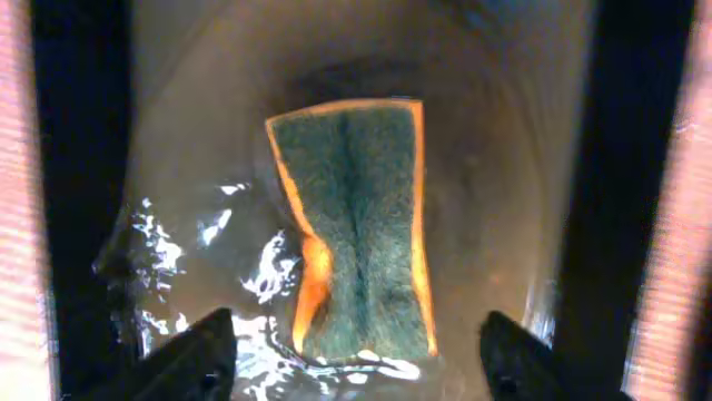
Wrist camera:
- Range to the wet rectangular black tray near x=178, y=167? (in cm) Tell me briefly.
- Depth: 14.5 cm.
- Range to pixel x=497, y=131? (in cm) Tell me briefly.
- Depth: 14.3 cm.
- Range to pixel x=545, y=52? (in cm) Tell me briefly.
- Depth: 13.9 cm.
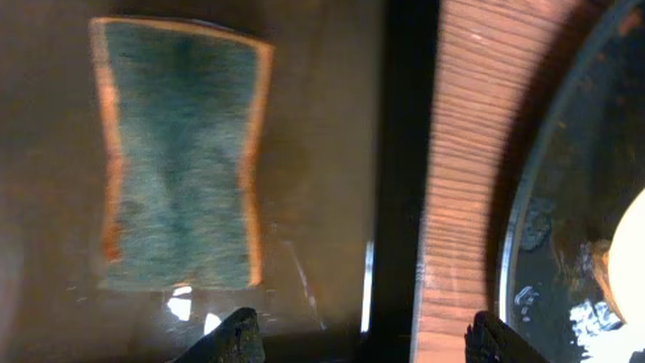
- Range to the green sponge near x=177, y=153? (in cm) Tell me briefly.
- Depth: 14.6 cm.
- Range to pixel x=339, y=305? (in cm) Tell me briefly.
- Depth: 20.2 cm.
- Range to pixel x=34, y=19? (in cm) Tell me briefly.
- Depth: 15.0 cm.
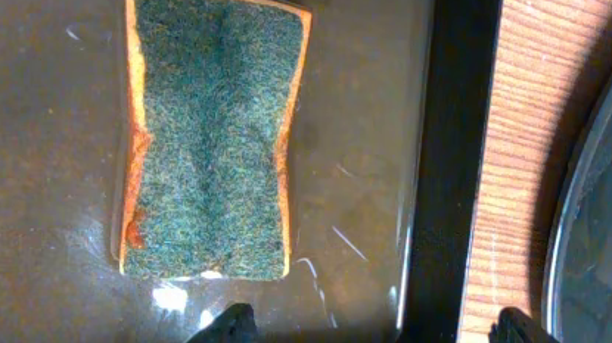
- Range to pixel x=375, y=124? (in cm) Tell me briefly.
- Depth: 18.3 cm.
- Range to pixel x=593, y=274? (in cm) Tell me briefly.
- Depth: 21.9 cm.
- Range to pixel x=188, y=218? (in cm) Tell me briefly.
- Depth: 15.4 cm.
